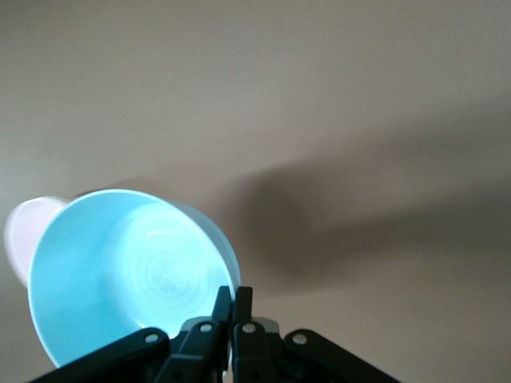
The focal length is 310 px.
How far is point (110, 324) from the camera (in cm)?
19.1
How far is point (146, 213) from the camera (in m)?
0.191
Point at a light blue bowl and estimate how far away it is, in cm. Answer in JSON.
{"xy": [128, 261], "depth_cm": 19.8}
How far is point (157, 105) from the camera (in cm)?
29.4
